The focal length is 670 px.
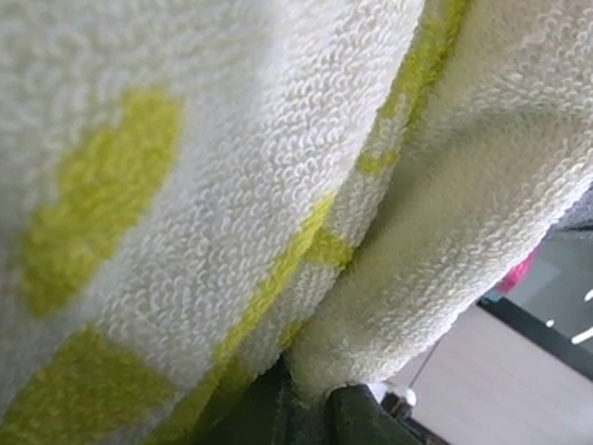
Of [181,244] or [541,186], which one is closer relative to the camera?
[181,244]

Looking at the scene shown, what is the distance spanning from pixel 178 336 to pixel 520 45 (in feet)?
0.21

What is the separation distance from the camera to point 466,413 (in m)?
3.50

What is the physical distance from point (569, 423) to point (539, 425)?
15.8cm

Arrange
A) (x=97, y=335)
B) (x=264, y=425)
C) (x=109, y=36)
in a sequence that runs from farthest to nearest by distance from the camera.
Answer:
(x=264, y=425) → (x=97, y=335) → (x=109, y=36)

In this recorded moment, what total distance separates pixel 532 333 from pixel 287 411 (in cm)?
384.0

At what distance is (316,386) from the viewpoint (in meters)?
0.12

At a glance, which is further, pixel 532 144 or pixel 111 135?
pixel 532 144

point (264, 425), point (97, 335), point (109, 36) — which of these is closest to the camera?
point (109, 36)

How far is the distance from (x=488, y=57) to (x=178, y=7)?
55 mm

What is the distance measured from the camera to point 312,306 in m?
0.12

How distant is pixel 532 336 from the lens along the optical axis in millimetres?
3650

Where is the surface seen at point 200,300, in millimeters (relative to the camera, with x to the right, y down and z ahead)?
(-13, 11, 89)

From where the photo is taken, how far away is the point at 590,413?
3.38 metres

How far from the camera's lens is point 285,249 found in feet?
0.34

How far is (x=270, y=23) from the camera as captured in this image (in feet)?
0.24

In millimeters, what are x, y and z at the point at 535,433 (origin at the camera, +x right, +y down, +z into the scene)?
(1259, 1110, 3371)

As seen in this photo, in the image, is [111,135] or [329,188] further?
[329,188]

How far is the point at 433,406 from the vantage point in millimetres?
3553

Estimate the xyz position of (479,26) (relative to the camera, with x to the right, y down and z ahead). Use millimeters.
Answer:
(27, -29, 100)

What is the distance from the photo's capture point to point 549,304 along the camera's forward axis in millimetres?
3692

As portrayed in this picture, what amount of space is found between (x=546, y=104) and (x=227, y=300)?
2.14 inches
